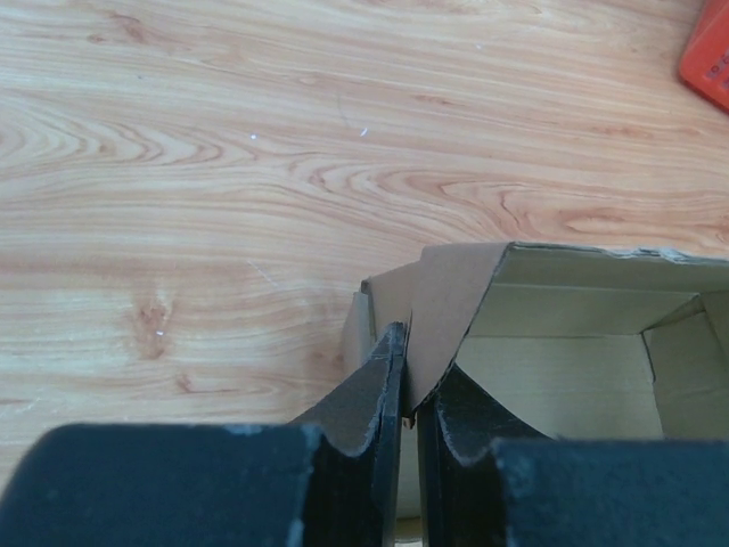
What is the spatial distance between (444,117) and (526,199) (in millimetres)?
76

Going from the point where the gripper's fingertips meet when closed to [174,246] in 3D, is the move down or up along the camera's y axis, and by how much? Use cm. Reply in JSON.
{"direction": "up", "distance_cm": 3.2}

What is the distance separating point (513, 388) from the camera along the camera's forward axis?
250 mm

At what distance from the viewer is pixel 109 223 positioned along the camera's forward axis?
248 millimetres

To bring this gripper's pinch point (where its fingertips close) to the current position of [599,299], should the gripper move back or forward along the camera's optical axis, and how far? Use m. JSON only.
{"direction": "forward", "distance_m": 0.068}

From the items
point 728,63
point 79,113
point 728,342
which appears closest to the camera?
point 728,342

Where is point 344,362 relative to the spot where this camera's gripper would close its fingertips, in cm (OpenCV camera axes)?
(-2.3, 2.4, 9.1)

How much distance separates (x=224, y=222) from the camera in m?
0.260

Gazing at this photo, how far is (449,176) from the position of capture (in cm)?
30.0

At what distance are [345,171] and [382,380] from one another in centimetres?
20.4

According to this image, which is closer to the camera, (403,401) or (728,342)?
(403,401)

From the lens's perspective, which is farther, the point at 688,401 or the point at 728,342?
the point at 688,401

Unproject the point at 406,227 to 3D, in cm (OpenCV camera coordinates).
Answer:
(2.4, -2.6, 27.9)

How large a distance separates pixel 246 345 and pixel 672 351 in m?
0.220

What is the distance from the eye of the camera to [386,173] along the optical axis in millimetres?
291

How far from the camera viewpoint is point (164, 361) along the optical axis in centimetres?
22.7

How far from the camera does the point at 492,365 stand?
0.829 feet

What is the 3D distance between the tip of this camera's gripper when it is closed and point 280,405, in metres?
0.104

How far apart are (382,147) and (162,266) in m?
0.140

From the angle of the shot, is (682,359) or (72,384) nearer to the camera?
(72,384)

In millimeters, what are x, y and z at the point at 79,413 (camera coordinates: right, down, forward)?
(-117, 58, 213)

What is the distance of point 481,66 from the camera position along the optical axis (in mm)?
344

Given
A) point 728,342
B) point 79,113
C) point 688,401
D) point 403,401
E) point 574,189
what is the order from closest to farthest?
point 403,401 → point 728,342 → point 688,401 → point 79,113 → point 574,189

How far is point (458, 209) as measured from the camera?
0.291m

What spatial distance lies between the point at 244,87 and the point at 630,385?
27.9 cm

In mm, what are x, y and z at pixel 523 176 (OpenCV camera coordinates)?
(103, -63, 312)
